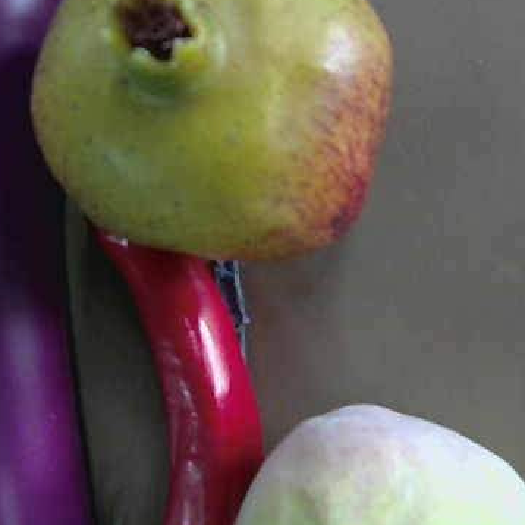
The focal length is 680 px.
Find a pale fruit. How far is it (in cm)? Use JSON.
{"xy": [362, 471], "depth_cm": 13.9}
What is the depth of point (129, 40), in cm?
11.1
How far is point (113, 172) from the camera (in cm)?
12.6
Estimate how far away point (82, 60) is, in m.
0.123
